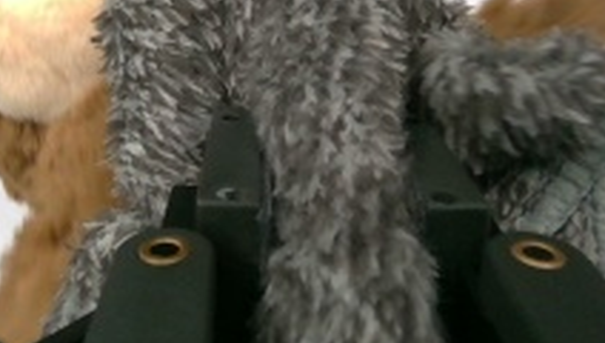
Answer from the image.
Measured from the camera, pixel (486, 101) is 9.3 cm away.
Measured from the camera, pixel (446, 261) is 7.8 cm away.
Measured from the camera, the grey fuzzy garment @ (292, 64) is 9.2 cm away.
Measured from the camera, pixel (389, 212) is 7.7 cm away.
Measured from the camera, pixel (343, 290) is 7.1 cm away.
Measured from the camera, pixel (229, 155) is 8.5 cm away.
